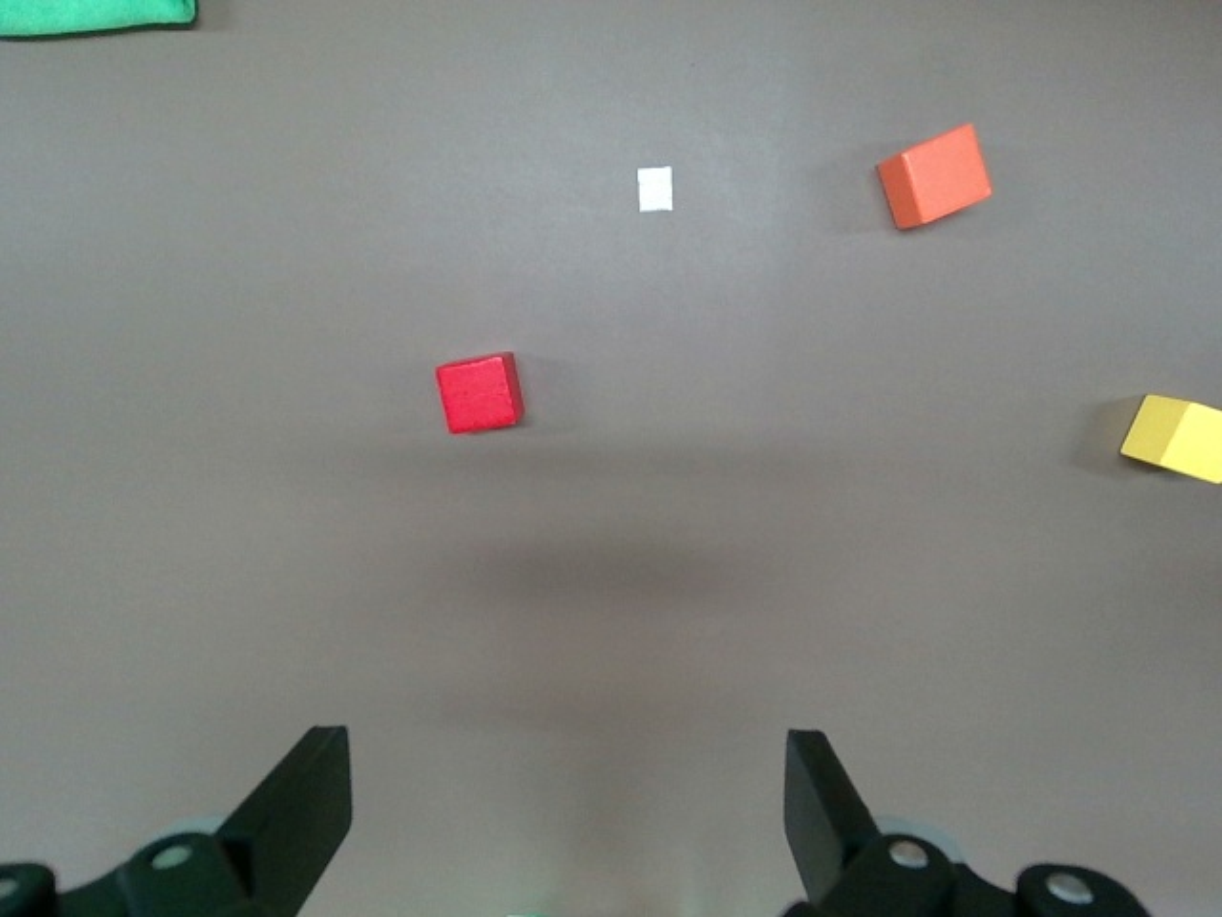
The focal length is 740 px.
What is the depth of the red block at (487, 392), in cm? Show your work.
True size ≈ 5.6 cm
Edges: (441, 402), (518, 386)
Size in the image = sqrt((518 - 441)^2 + (402 - 386)^2) = 79 px
Distance = focal length * true size / size in the image = 740 * 5.6 / 79 = 52.5 cm
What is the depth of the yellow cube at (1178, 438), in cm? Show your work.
True size ≈ 4.9 cm
Edges: (1169, 469), (1190, 402)
Size in the image = sqrt((1190 - 1169)^2 + (469 - 402)^2) = 70 px
Distance = focal length * true size / size in the image = 740 * 4.9 / 70 = 51.8 cm
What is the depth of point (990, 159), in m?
0.521
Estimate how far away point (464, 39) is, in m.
0.501
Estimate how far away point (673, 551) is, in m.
0.596
